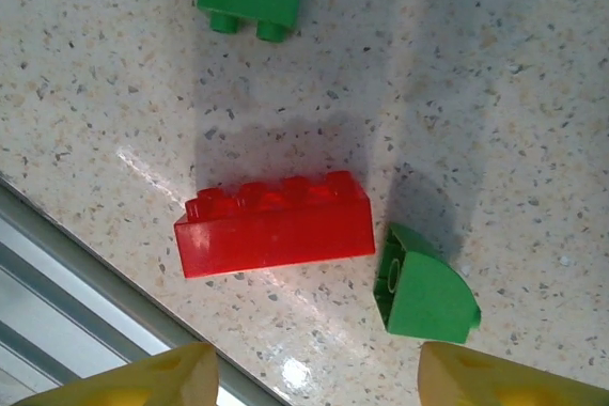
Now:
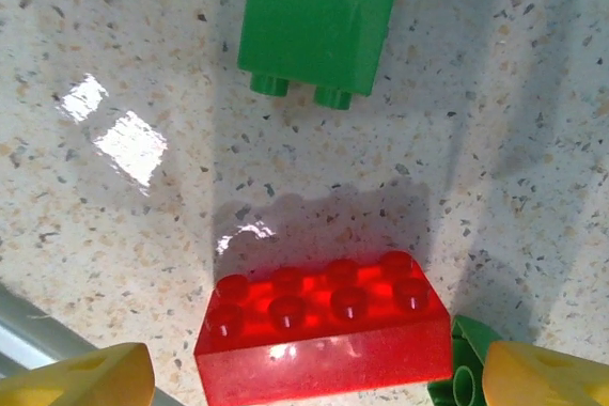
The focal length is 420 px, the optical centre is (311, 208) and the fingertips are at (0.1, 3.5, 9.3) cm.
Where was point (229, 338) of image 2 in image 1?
[197, 216]
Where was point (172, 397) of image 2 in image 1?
[158, 301]
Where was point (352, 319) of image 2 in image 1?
[294, 204]
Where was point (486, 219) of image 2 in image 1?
[405, 136]
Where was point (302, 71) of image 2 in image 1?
[243, 7]
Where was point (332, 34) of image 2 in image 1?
out of view
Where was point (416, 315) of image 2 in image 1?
[343, 200]
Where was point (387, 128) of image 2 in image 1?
[318, 62]
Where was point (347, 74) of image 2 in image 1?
[276, 10]
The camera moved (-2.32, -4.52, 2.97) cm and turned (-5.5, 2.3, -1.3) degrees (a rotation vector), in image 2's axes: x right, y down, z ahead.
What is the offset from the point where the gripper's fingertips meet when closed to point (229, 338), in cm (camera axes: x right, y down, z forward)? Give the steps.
Match in image 1: (197, 216)
Lens distortion: small
Without the rotation = (197, 216) rotated by (5.5, -2.3, 1.3) degrees = (179, 173)
Shift in y = 173 − 338 = -165 px
Pixels from centre = 173 − 208 = -35 px
Depth = (focal length × move down − pixels from centre × move ahead) ÷ shift = (420 × (-4.52) − (-35) × 2.97) ÷ (-165) = (-1898.4 − (-103.95)) ÷ (-165) = -1794.45 ÷ (-165) = 10.9 cm
Right of the camera = (x − centre x) × depth ÷ focal length = (229 − 311) × 10.9 ÷ 420 = -2.1 cm
Down from the camera = (y − centre y) × depth ÷ focal length = (338 − 208) × 10.9 ÷ 420 = 3.4 cm
From the fingertips = (right, down, depth) − fingertips = (-2.1, 3.4, 10.9) − (0.1, 3.5, 9.3) = (-2.2, -0.1, 1.6) cm
Between the fingers? maybe
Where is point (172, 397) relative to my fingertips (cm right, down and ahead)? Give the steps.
Match in image 1: (158, 301)
Lens distortion: small
Without the rotation = (158, 301) rotated by (5.5, -2.3, 1.3) degrees = (140, 257)
Shift in y = 257 − 397 = -140 px
Pixels from centre = 257 − 208 = 49 px
Depth = (focal length × move down − pixels from centre × move ahead) ÷ shift = (420 × (-4.52) − 49 × 2.97) ÷ (-140) = (-1898.4 − 145.53) ÷ (-140) = -2043.93 ÷ (-140) = 14.6 cm
Right of the camera = (x − centre x) × depth ÷ focal length = (172 − 311) × 14.6 ÷ 420 = -4.8 cm
Down from the camera = (y − centre y) × depth ÷ focal length = (397 − 208) × 14.6 ÷ 420 = 6.6 cm
From the fingertips = (right, down, depth) − fingertips = (-4.8, 6.6, 14.6) − (0.1, 3.5, 9.3) = (-4.9, 3.1, 5.3) cm
Between the fingers? no
